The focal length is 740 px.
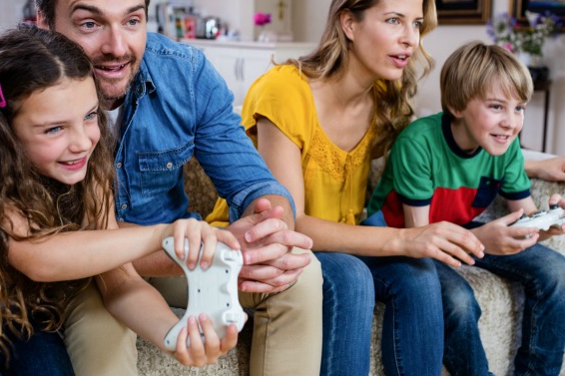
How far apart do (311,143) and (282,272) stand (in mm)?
546

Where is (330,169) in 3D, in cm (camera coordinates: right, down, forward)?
(12, -5, 178)

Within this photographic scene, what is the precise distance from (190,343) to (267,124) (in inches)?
28.5

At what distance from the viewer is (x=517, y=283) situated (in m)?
1.83

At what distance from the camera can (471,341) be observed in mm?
1618

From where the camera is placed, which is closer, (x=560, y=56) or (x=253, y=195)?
(x=253, y=195)

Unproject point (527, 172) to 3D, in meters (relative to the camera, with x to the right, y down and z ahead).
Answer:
(0.64, -0.04, 1.94)

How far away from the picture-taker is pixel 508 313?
182 centimetres

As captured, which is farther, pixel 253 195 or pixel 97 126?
pixel 253 195

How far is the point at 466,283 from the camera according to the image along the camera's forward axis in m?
1.68

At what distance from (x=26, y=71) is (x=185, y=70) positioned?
43cm

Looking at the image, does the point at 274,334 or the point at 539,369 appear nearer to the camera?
the point at 274,334

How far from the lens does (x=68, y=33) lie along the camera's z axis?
1.39 metres

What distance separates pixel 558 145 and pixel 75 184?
3883 millimetres

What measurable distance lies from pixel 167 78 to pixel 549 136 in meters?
3.62

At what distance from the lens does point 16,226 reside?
115 centimetres

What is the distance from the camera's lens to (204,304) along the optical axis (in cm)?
110

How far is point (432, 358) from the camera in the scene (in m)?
1.52

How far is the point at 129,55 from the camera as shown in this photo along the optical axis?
1400 mm

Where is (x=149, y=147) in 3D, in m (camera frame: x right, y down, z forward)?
(-0.27, -0.08, 1.50)

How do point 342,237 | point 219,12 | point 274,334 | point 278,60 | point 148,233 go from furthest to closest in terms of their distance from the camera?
point 219,12, point 278,60, point 342,237, point 274,334, point 148,233

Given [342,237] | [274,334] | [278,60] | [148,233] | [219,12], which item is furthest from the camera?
[219,12]

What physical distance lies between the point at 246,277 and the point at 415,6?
828mm
